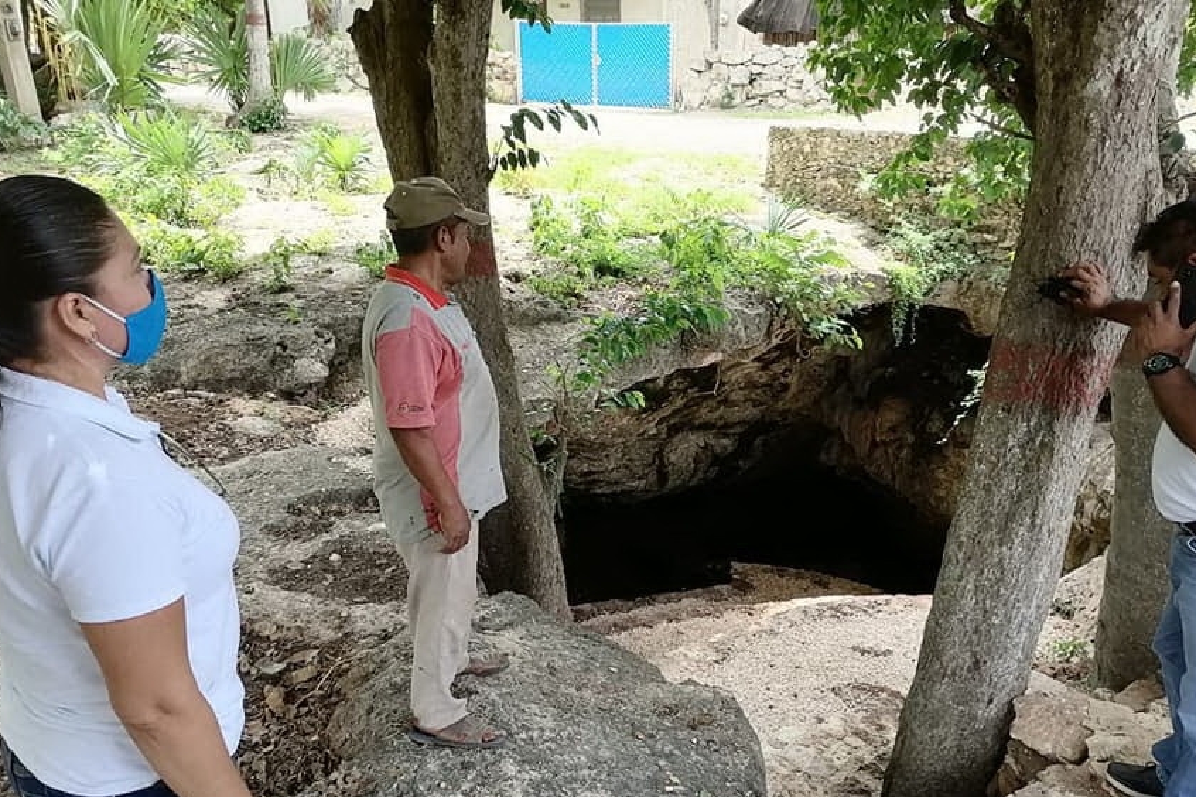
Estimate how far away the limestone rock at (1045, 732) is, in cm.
339.3
